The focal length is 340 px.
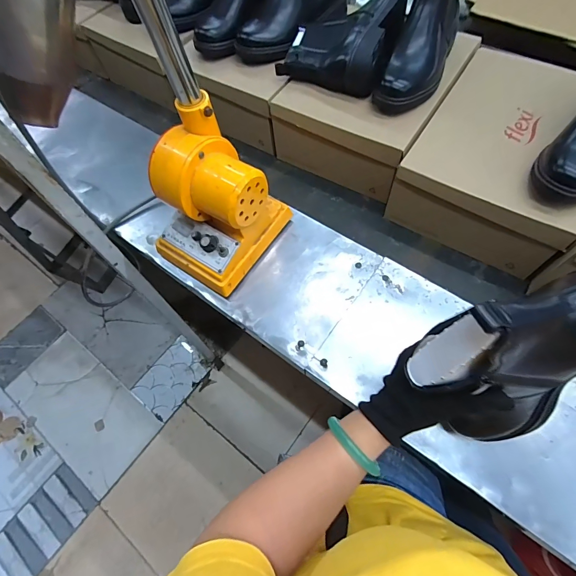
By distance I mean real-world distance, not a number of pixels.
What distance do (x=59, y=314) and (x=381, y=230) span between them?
4.799 feet

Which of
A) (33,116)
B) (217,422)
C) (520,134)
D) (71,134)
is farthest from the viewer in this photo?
(217,422)

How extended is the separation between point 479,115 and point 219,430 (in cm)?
116.6

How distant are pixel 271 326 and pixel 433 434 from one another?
26.9 cm

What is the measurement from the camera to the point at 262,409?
1.220m

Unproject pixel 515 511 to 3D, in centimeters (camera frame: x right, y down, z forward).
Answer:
(27.5, 27.1, 41.5)

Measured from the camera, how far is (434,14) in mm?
533

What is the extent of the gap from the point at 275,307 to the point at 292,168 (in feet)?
1.045

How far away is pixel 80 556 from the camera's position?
1083 millimetres

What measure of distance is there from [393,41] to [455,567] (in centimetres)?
66.5

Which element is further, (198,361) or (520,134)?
(198,361)

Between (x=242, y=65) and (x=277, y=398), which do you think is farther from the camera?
(x=277, y=398)

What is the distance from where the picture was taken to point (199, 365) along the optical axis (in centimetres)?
132.9

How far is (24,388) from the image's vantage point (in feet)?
4.392

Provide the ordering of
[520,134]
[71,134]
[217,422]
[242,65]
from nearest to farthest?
[520,134] < [242,65] < [71,134] < [217,422]

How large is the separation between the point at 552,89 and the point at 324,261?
42.9 centimetres

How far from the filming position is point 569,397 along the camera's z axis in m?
0.453

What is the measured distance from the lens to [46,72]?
28.6 cm

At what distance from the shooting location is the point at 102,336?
1.427 meters

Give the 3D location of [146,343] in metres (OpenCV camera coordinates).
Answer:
(-0.572, 0.223, 1.382)

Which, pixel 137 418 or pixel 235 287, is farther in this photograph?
pixel 137 418

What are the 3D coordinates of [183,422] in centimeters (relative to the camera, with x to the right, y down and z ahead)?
(-37.7, 48.5, 124.0)

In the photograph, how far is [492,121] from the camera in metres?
0.587
